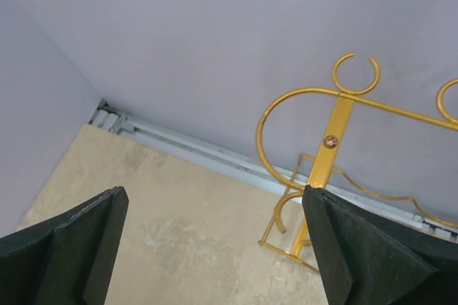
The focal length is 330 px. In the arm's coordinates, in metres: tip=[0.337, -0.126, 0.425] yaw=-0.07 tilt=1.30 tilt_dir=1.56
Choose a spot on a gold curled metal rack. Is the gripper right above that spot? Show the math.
Gold curled metal rack: at (332, 140)
Going straight down, the gripper lands at: (274, 265)
Error right in the picture ≈ 0.065 m
Error up in the picture ≈ 0.052 m
Picture right, in the arm's axes = (cos(yaw), sin(yaw)) = (cos(-0.07), sin(-0.07)) = (0.998, -0.070)
Picture up, in the arm's axes = (-sin(yaw), cos(yaw)) = (0.070, 0.998)
Move = error right · picture right + error up · picture up = 0.065 · (0.998, -0.070) + 0.052 · (0.070, 0.998) = (0.069, 0.047) m
Target = tip + move = (0.337, -0.126) + (0.069, 0.047) = (0.406, -0.079) m
Distance to move = √(0.069² + 0.047²) = 0.083 m
Lined up (within 0.02 m)? 0.083 ≥ 0.02, so no
